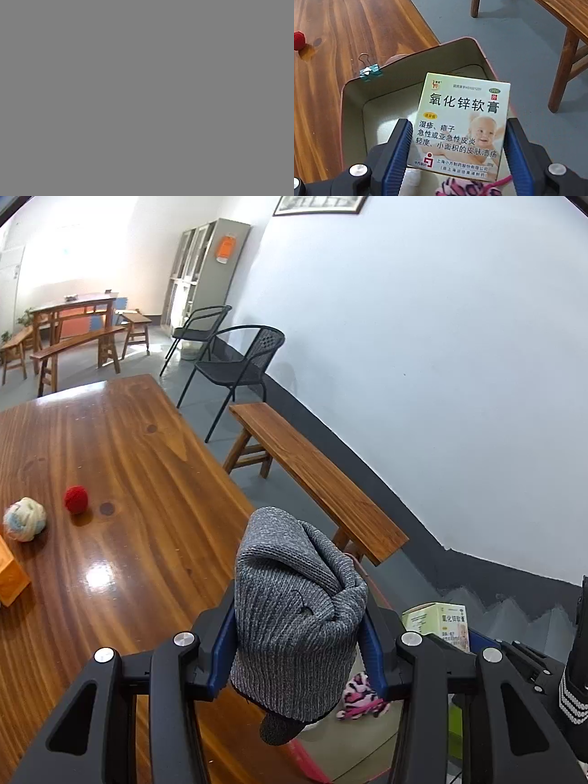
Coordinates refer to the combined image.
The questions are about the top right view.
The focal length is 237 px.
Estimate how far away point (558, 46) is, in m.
1.247
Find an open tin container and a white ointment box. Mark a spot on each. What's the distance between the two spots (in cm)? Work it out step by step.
Open tin container: pixel (369, 109), depth: about 30.7 cm
White ointment box: pixel (461, 124), depth: about 10.7 cm
Offset in the image plane: about 12.7 cm
Depth offset = 30.7 - 10.7 = 20.0 cm
Total distance = sqrt(offset in the image plane^2 + depth offset^2) = sqrt(12.7^2 + 20.0^2) = 23.7 cm
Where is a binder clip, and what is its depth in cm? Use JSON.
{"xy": [370, 68], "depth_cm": 27.3}
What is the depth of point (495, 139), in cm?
10.2
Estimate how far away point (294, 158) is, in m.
0.283
